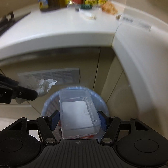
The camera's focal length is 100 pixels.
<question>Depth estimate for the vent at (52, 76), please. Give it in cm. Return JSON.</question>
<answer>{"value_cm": 32.8}</answer>
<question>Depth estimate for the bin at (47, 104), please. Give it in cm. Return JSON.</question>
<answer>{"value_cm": 34.2}</answer>
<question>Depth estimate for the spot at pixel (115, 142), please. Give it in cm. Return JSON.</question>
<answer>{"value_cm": 5.4}</answer>
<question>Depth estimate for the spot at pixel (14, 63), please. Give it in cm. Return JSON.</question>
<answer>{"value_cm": 25.3}</answer>
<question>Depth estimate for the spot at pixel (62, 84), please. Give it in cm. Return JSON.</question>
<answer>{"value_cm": 36.8}</answer>
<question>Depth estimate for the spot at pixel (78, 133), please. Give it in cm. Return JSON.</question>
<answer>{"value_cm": 11.5}</answer>
